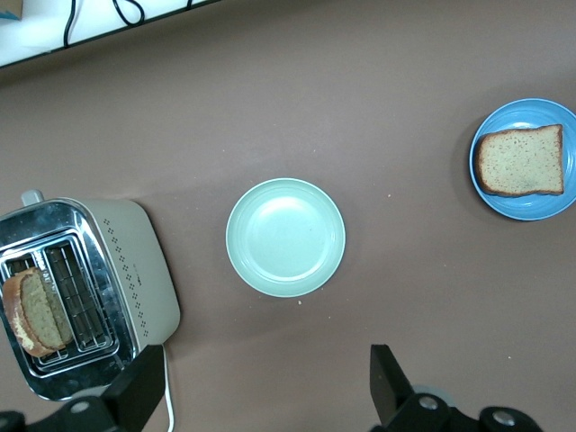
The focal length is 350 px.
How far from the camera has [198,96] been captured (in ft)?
1.96

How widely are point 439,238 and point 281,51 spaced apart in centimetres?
41.9

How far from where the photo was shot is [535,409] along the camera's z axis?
0.61 meters

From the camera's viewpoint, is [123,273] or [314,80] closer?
[123,273]

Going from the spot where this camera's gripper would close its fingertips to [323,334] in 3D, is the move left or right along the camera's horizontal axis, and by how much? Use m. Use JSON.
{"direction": "right", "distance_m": 0.067}

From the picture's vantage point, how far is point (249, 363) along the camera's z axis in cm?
61.5

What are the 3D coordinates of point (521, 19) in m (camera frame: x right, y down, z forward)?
(0.385, -0.335, 0.578)

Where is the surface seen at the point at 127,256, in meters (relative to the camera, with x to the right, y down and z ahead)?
(-0.225, 0.050, 0.478)

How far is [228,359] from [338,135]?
0.44m

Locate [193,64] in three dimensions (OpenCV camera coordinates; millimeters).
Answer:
(-166, -267, 595)

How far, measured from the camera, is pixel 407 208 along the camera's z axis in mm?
597

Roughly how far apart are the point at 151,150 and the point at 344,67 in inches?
14.18

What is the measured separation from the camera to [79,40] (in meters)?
0.59

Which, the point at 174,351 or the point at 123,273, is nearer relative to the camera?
the point at 123,273

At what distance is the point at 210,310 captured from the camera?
61.3cm

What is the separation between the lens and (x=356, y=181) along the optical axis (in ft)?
1.96

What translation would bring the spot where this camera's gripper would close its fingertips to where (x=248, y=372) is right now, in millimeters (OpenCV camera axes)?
(-64, 208, 452)

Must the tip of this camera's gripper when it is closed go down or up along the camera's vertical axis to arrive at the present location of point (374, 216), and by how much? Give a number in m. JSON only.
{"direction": "up", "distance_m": 0.068}

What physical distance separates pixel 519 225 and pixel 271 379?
507mm

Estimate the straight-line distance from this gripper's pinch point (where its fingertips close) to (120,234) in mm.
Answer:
390

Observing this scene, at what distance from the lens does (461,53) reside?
1.913 feet

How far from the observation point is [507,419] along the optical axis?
9.3cm

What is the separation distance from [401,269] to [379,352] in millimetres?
488

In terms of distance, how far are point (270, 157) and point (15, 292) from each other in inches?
15.48
